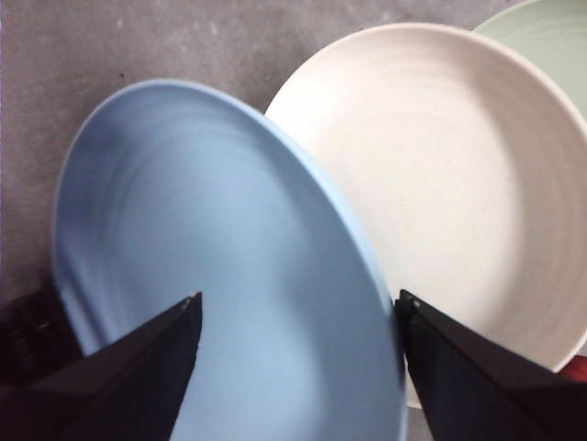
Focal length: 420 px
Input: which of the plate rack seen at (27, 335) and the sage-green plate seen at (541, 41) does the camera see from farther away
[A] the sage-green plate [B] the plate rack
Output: A
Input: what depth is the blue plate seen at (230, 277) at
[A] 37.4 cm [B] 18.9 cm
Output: B
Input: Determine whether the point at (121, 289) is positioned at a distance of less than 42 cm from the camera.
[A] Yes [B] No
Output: A
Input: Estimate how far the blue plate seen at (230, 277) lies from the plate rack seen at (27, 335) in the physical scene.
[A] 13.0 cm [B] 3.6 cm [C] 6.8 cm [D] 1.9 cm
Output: A
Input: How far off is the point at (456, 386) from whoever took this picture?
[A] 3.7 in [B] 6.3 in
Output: A
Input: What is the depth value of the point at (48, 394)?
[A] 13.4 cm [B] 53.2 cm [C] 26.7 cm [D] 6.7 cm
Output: D
